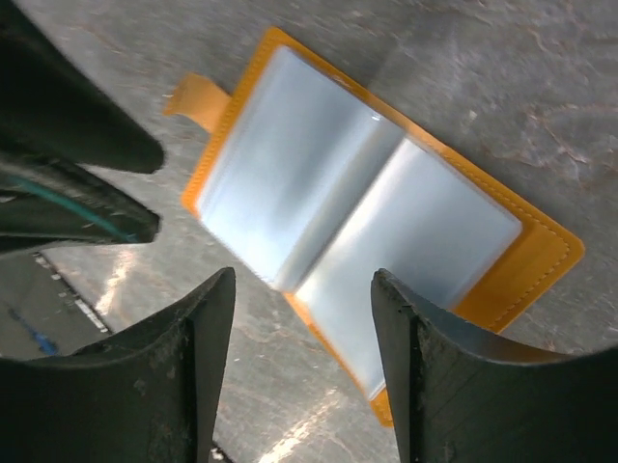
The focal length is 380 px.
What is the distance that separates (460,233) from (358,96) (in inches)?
2.70

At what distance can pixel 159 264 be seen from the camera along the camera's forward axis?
23.2 centimetres

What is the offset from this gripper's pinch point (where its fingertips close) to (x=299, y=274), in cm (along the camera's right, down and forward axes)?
(-0.1, 0.2, 3.2)

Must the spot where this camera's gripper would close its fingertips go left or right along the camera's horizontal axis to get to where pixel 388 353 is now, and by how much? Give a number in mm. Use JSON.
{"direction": "right", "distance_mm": 28}

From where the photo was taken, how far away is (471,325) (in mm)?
90

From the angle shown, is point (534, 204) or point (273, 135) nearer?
point (534, 204)

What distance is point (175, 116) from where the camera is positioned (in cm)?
20.6

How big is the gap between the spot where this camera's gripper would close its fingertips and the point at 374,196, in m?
0.05

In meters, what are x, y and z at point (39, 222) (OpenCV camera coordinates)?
(-0.079, -0.003, 0.110)

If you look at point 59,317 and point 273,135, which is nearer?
point 273,135

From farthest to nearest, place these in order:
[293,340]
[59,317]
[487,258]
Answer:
1. [59,317]
2. [293,340]
3. [487,258]

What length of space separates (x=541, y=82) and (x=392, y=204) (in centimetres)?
7.0

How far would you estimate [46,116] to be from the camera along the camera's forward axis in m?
0.12

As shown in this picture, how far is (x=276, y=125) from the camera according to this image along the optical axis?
0.17m

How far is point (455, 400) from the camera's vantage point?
6.7cm

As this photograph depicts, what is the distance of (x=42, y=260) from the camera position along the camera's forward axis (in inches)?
10.92

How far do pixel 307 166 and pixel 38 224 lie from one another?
10.0 cm

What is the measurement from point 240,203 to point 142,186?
79mm

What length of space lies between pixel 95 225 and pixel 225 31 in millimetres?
122

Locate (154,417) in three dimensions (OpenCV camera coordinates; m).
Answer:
(-0.028, 0.034, 0.069)

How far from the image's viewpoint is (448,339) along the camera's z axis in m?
0.08

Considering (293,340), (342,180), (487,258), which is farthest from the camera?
(293,340)

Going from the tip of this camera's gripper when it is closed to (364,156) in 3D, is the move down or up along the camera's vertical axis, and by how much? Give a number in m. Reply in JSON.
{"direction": "up", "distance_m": 0.049}

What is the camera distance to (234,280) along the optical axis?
146 millimetres

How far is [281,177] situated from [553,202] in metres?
0.11

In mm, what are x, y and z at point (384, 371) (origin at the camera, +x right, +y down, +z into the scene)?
(26, 46, 125)

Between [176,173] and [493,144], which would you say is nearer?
[493,144]
